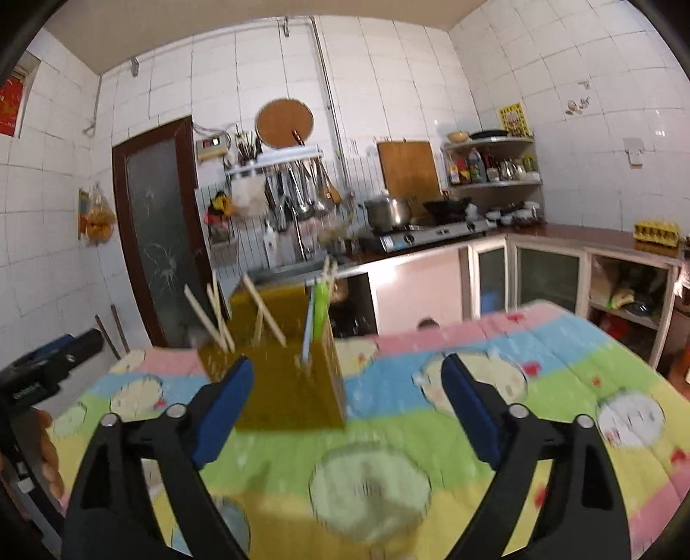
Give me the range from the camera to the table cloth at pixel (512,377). I'd say 0.28 meters.
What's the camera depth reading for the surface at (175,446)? Roughly 0.05 meters.
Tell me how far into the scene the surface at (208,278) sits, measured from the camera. The surface at (208,278) sits about 1.53 meters away.
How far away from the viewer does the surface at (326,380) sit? Estimated at 0.27 meters.
